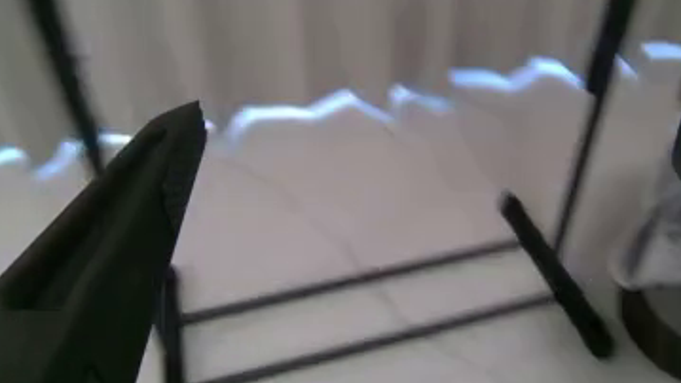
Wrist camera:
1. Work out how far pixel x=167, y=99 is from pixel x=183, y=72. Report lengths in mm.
Around 76 millimeters
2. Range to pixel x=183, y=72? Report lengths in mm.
Around 1453 millimeters
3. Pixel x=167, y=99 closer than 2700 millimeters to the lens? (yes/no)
Yes
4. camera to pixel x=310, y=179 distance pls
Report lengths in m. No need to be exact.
Around 1.44 meters
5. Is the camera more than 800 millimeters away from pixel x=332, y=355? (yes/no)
Yes
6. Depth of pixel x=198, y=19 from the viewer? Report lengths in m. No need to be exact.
Around 1.35 meters
